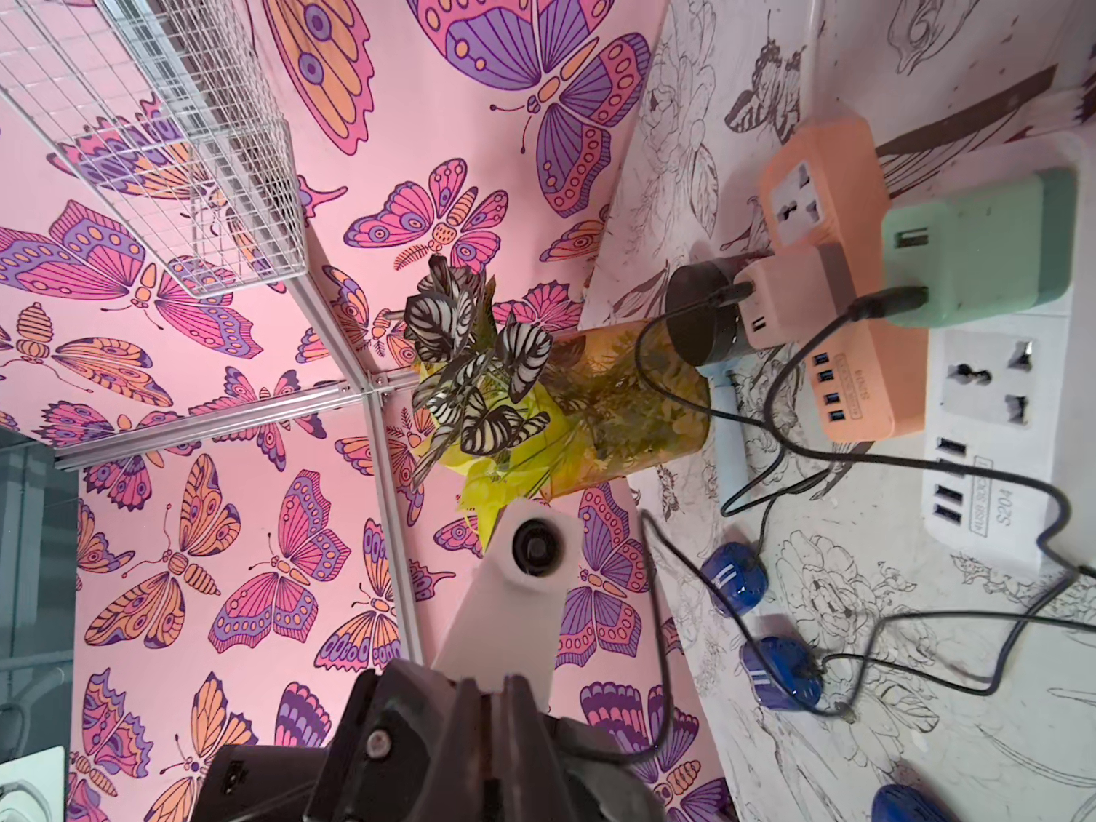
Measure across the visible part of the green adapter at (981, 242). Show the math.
Real size ≈ 4.0 cm
Edges: (970, 188), (996, 315)
Apparent size = √((996 − 970)² + (315 − 188)²) = 130 px
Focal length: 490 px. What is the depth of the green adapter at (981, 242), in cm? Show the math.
Depth = focal length × real size ÷ apparent size = 490 × 4.0 ÷ 130 = 15.1 cm
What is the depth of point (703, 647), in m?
0.616
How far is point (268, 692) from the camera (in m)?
0.781
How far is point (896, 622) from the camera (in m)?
0.308
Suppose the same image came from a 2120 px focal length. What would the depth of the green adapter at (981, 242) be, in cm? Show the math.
Depth = focal length × real size ÷ apparent size = 2120 × 4.0 ÷ 130 = 65.2 cm
